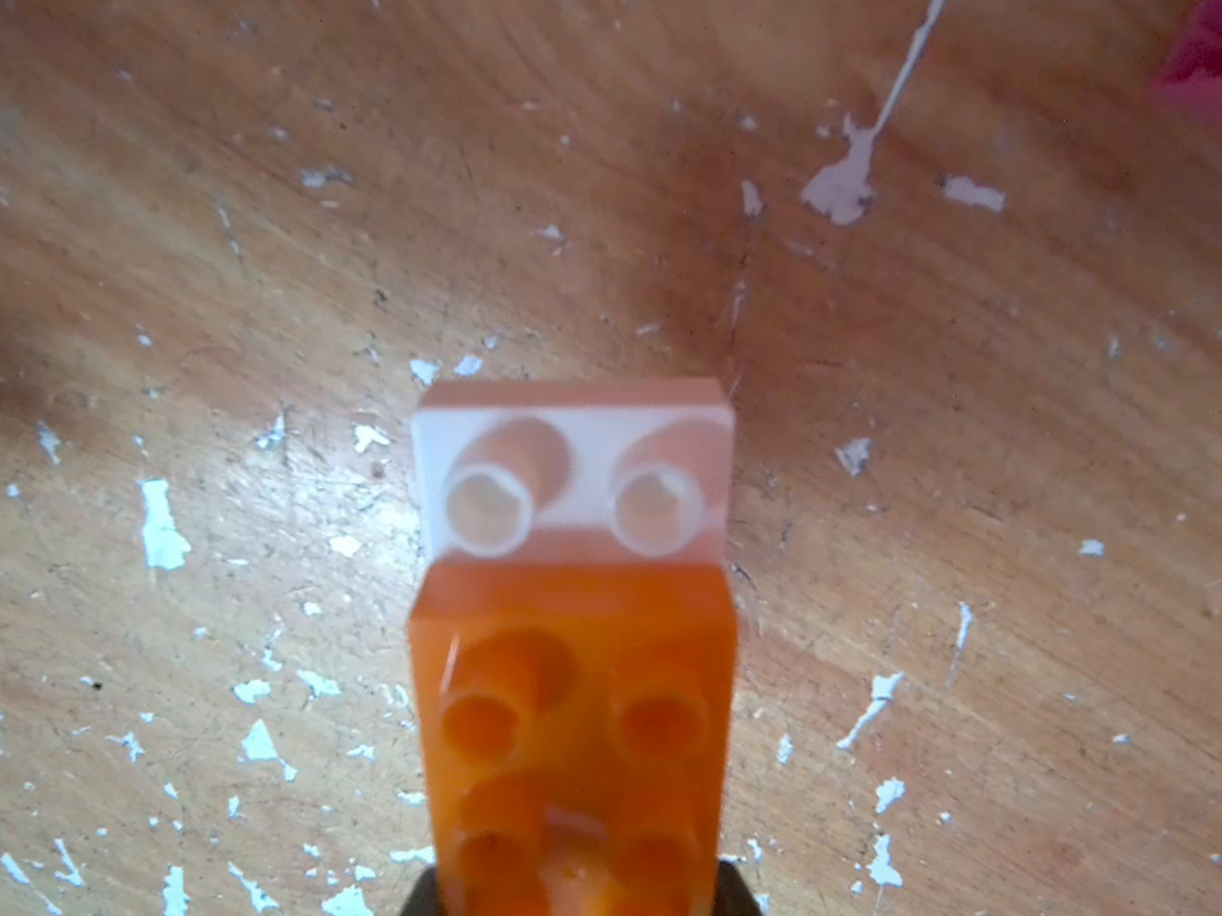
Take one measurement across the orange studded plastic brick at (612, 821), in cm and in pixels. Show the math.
Actual span ≈ 3.1 cm
Edge pixels: (433, 819), (718, 823)
Span in pixels = √((718 − 433)² + (823 − 819)²) = 285 px
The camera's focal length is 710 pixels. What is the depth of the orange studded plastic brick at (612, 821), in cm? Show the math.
Distance from the camera = focal length × actual span ÷ span in pixels = 710 × 3.1 ÷ 285 = 7.7 cm
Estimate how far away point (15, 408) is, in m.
0.135
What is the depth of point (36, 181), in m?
0.119
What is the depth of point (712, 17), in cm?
10.5
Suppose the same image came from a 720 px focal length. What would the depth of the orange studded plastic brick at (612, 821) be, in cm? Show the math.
Distance from the camera = focal length × actual span ÷ span in pixels = 720 × 3.1 ÷ 285 = 7.8 cm
